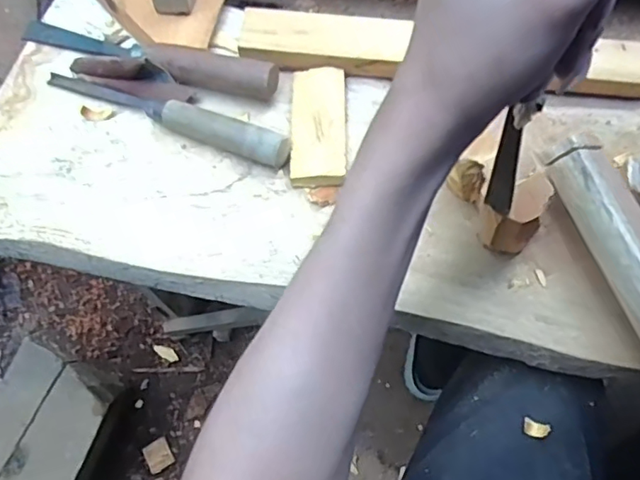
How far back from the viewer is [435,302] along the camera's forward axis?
446mm

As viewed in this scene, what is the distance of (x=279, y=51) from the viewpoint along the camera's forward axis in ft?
1.653

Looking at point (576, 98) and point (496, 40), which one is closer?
point (496, 40)

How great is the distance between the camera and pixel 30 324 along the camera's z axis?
1080mm

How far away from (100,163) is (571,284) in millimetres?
412

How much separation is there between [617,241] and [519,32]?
261mm

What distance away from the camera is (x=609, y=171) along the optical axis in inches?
17.03

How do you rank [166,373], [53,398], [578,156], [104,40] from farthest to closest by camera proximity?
[166,373] > [53,398] > [104,40] > [578,156]

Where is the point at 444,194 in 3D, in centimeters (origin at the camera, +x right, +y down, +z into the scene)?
(10.5, -3.9, 47.3)

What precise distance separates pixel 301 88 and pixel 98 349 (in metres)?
0.762

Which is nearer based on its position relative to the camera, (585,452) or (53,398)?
(585,452)

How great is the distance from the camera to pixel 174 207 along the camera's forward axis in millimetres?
481

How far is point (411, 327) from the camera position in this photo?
0.444m

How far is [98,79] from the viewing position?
52.0 cm

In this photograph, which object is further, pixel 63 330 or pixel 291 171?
pixel 63 330

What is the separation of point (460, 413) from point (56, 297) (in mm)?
895

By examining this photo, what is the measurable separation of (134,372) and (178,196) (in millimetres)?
663

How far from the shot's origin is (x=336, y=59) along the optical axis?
50.1 cm

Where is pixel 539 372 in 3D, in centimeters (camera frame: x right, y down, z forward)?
(18.0, 10.9, 46.0)

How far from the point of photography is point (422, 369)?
3.235 feet

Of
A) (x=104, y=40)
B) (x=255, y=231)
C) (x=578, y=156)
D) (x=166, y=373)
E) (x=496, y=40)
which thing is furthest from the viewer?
(x=166, y=373)

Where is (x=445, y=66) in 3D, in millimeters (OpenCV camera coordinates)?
(49, -67, 217)

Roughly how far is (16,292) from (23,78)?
0.688 meters
